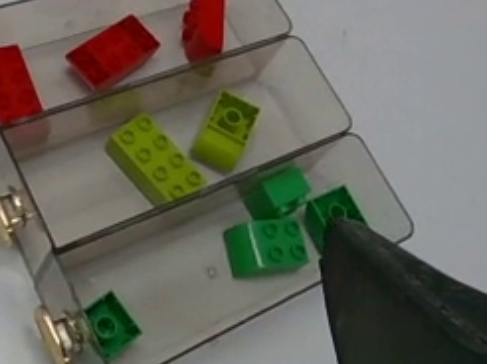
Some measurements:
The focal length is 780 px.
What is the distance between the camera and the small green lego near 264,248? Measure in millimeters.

It's 501 mm away.

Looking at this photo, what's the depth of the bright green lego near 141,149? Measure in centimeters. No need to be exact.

Depth: 51 cm.

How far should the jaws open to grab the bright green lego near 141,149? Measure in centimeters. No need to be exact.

Maybe 4 cm.

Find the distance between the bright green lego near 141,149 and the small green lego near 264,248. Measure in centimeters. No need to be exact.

~10 cm

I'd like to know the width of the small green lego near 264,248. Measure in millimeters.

Close to 35 mm.

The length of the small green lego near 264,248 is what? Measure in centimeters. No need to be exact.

It measures roughly 5 cm.

